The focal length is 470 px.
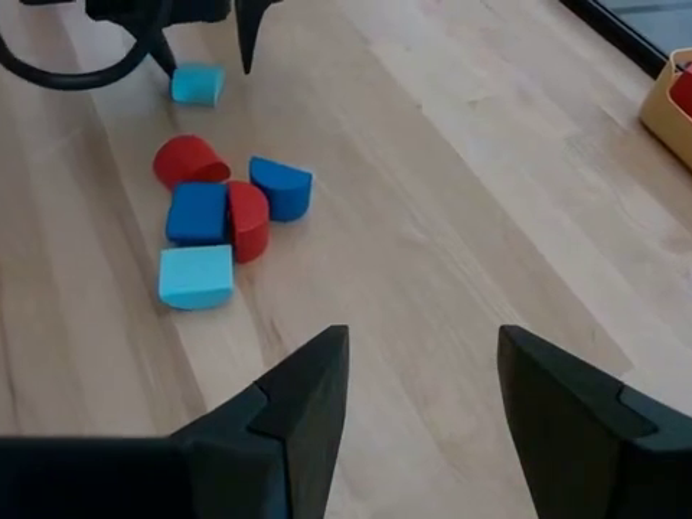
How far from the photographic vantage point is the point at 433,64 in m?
0.433

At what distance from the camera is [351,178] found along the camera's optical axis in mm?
332

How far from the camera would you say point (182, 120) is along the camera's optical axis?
339 mm

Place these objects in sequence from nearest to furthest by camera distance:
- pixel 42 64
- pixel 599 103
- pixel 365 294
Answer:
pixel 365 294
pixel 42 64
pixel 599 103

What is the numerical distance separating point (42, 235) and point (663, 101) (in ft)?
1.603

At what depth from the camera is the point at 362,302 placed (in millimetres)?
276

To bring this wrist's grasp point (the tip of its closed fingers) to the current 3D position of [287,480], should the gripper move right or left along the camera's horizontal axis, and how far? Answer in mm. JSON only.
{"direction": "left", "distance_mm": 26}

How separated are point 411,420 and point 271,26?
359 millimetres

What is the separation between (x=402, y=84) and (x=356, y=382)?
0.273 m

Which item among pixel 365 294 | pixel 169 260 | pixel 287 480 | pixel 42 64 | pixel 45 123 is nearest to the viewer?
pixel 287 480

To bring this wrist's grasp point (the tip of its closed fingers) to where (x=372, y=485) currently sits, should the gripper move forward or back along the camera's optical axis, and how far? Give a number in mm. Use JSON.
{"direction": "forward", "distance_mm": 112}

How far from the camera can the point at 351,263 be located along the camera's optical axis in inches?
11.45

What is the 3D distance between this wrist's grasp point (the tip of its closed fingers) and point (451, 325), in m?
0.175

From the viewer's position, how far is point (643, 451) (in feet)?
0.176

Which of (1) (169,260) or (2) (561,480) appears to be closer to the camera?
(2) (561,480)

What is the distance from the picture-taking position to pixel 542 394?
7.9 centimetres

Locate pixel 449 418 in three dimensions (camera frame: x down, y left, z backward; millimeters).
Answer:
(84, -54, -243)

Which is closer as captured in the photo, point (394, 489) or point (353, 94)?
point (394, 489)

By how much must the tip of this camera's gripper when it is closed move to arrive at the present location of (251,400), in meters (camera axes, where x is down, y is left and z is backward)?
(0.002, 0.032, 0.038)

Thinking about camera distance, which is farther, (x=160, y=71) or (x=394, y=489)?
(x=160, y=71)

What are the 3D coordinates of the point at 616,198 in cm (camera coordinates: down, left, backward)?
(-5.0, -22.0, -36.7)

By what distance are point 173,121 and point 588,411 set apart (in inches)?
13.14

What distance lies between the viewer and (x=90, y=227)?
0.278m

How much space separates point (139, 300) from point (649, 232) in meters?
0.361

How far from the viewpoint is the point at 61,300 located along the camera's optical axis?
0.821ft

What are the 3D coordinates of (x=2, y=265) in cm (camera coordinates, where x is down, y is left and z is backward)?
(0.3, 17.9, -25.7)

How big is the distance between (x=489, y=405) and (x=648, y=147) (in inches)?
12.53
